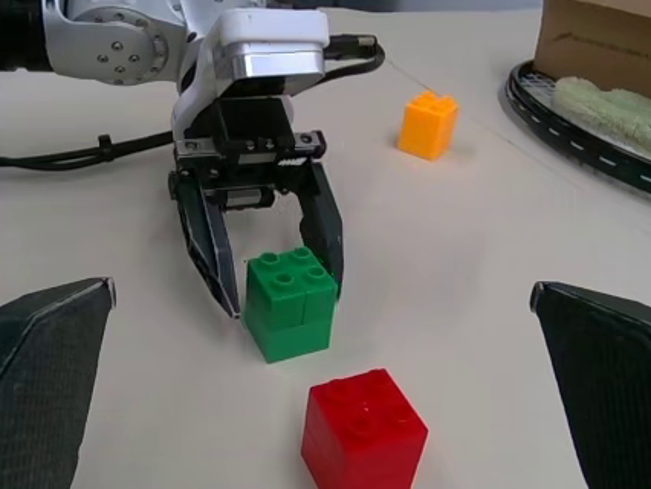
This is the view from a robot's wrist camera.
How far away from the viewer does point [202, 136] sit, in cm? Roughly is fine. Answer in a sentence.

I'd estimate 29 cm.

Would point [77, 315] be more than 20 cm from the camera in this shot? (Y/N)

N.

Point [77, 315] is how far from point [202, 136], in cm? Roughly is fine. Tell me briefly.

Around 22 cm.

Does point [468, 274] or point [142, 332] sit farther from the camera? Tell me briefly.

Looks like point [468, 274].

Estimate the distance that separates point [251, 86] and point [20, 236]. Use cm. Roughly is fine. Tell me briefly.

roughly 16 cm

